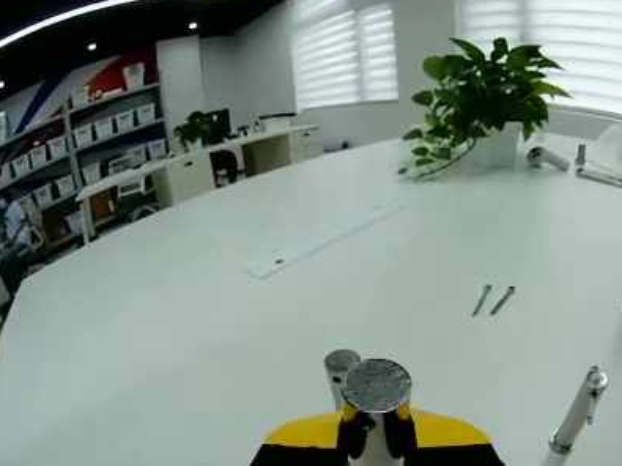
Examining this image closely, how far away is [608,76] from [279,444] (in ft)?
8.42

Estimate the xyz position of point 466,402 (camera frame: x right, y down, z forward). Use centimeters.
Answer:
(10.3, 11.5, 18.8)

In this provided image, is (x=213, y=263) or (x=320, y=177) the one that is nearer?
(x=213, y=263)

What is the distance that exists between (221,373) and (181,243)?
1.250ft

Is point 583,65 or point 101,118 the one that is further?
point 101,118

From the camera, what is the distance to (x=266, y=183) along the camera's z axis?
0.92m

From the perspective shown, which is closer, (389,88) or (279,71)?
(389,88)

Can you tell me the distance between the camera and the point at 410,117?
112.56 inches

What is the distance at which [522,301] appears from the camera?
272 millimetres

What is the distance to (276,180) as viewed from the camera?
93.8 centimetres

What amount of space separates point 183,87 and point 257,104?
4.024 ft

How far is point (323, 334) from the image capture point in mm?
290

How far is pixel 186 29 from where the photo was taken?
430.1 centimetres

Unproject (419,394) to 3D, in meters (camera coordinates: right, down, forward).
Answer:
(0.073, 0.113, 0.205)

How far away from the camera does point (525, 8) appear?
165.0 cm

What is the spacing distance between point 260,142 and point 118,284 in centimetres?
336.7

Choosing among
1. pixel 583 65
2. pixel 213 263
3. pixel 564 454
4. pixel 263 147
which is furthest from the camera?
pixel 263 147

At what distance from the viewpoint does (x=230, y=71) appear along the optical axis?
5.06 metres

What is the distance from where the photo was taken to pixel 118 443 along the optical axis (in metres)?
0.20

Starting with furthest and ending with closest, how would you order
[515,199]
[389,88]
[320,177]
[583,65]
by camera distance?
[389,88], [583,65], [320,177], [515,199]

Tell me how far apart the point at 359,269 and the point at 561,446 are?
0.29 meters

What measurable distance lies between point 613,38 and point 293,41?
3.60 metres

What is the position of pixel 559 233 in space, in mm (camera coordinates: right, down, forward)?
(356, -8, 387)
